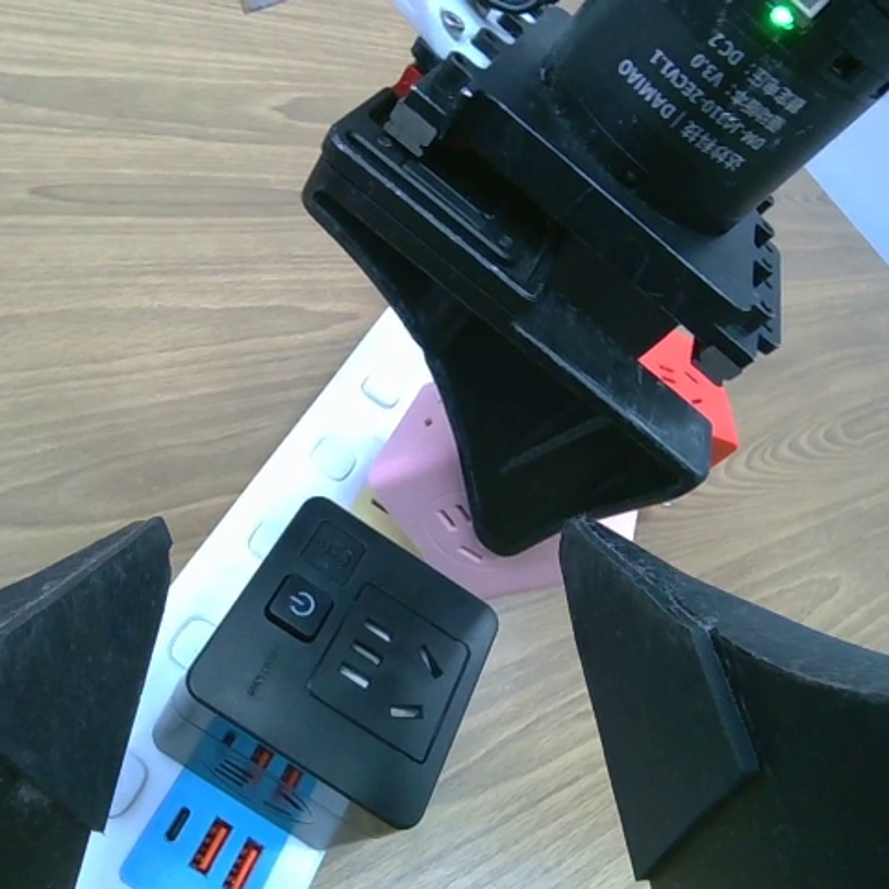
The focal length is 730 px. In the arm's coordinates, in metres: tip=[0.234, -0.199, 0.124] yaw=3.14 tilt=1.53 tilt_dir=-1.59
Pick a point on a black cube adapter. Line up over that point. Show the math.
Black cube adapter: pixel (321, 704)
Spot straight below the gripper: (325, 589)
Offset right in the picture ≈ 0.002 m
Offset up in the picture ≈ -0.027 m
Picture right, in the arm's axes = (cos(yaw), sin(yaw)) = (cos(3.14), sin(3.14)) = (-1.000, 0.002)
Picture up, in the arm's axes = (-sin(yaw), cos(yaw)) = (-0.002, -1.000)
Move = offset right × picture right + offset up × picture up = 0.002 × (-1.000, 0.002) + (-0.027) × (-0.002, -1.000) = (-0.002, 0.027) m
Target = tip + move = (0.234, -0.199) + (-0.002, 0.027) = (0.232, -0.172) m
Length of the move = √((-0.002)² + 0.027²) = 0.027 m
Already lined up (within 0.02 m)? 0.027 ≥ 0.02, so no
